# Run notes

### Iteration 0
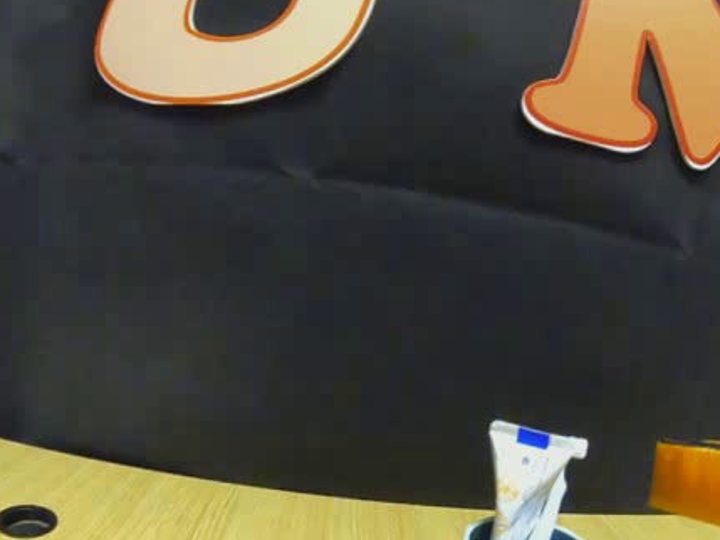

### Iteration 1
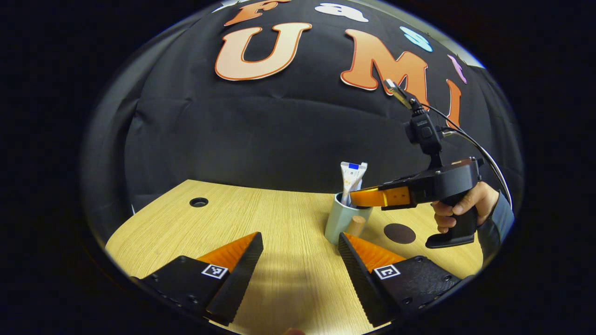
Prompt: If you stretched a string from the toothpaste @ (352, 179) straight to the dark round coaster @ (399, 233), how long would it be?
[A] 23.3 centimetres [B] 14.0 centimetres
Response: A

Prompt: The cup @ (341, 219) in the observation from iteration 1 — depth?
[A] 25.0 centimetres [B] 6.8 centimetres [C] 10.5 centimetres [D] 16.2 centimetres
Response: A

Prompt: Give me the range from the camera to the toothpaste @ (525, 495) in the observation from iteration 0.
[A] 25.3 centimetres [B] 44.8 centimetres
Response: A

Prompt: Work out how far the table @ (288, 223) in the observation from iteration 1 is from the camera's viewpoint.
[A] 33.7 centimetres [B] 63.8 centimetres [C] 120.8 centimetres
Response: A

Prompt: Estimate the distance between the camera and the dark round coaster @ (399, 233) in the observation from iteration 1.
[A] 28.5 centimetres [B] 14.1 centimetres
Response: A

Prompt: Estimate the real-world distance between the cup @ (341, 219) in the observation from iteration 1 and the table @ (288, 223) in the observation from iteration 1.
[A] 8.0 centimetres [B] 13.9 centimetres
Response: B

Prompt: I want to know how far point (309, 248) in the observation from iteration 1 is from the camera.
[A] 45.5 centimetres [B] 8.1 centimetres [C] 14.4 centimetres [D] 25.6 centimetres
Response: D

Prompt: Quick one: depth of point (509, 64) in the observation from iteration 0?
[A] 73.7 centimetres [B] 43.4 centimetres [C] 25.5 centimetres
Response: B

